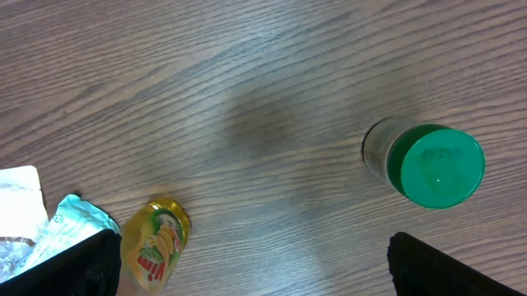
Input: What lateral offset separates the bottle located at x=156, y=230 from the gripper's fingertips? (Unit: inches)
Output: Left by 3.8 in.
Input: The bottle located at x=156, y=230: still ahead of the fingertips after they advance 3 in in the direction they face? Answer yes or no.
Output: Yes.
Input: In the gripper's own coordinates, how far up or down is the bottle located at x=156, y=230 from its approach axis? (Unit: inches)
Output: Down by 4.0 in.
